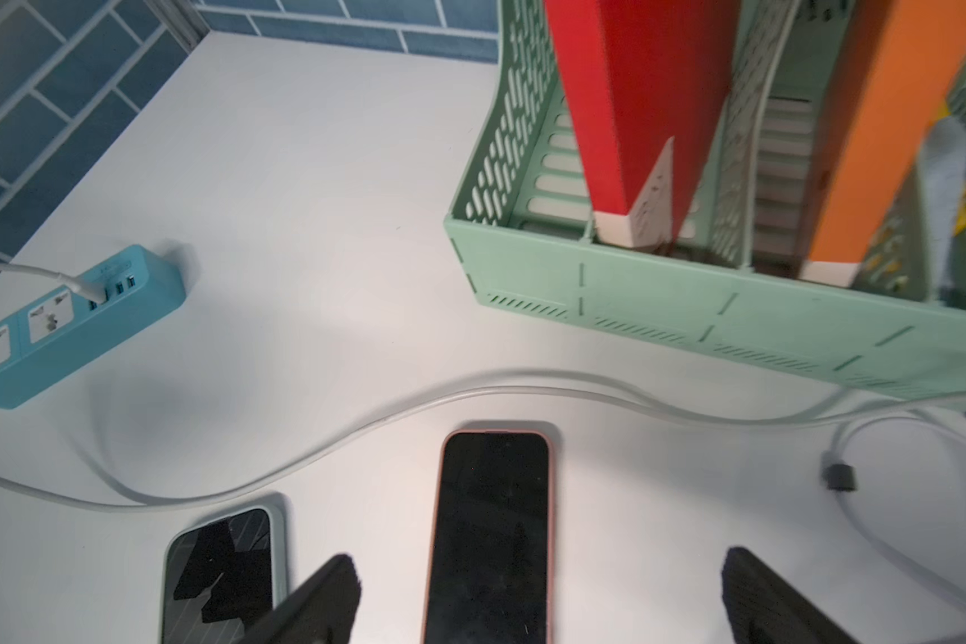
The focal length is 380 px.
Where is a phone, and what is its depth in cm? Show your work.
Location: (492, 560)
Endpoints: (431, 551), (551, 553)
Size in pixels = sqrt((551 - 431)^2 + (553 - 551)^2) = 120 px
Real size: about 7.4 cm
Depth = focal length * real size / size in pixels = 380 * 7.4 / 120 = 23.4 cm
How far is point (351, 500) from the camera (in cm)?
25.3
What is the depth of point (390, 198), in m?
0.35
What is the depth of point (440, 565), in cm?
22.9
